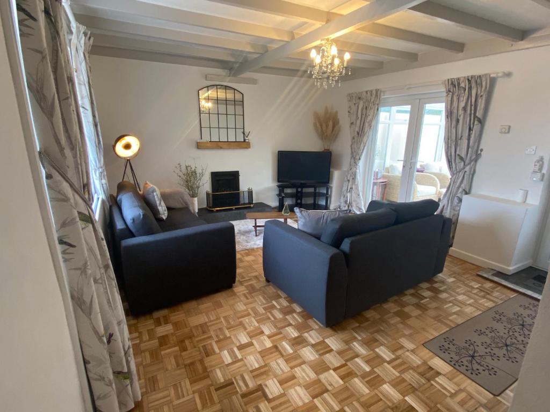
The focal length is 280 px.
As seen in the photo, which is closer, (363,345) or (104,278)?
(104,278)

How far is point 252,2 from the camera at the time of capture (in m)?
2.26

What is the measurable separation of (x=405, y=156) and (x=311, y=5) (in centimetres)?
279

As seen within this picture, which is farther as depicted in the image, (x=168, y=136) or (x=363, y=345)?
(x=168, y=136)

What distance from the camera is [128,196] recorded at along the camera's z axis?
8.74ft

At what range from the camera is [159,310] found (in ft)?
7.84

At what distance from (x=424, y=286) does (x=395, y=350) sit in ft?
3.56

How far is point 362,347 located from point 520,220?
2.35 metres

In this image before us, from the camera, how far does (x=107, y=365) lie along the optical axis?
1.32 metres

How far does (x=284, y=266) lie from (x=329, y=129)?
384 cm

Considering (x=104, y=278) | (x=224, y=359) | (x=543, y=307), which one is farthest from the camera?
(x=224, y=359)

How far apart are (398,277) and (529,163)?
2135 millimetres

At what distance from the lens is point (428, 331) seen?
219 cm

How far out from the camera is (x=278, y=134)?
5.44 m

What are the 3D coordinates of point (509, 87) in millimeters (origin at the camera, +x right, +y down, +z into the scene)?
(2662, -1342, 3156)

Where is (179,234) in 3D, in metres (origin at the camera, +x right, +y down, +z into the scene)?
(-0.77, 0.23, 2.26)

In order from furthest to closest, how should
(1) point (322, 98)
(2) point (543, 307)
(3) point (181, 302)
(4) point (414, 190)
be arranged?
1. (1) point (322, 98)
2. (4) point (414, 190)
3. (3) point (181, 302)
4. (2) point (543, 307)

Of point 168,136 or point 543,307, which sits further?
point 168,136

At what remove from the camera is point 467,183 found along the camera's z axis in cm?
356

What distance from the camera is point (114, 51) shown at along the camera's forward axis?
12.8 ft

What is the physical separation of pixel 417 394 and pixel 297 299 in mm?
1009

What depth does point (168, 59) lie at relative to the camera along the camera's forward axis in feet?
13.9

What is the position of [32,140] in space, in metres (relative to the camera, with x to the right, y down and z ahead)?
(-0.78, -0.21, 0.90)
